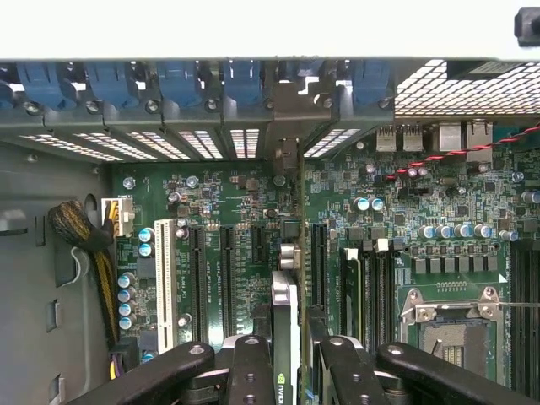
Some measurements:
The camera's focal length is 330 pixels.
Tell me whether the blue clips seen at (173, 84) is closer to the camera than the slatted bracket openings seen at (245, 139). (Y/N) Y
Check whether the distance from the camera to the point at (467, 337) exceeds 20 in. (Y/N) N
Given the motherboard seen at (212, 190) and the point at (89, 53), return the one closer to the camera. point at (89, 53)
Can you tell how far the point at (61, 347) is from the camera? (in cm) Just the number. 17.0
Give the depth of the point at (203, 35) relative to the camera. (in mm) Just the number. 75
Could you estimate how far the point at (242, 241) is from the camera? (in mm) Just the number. 227
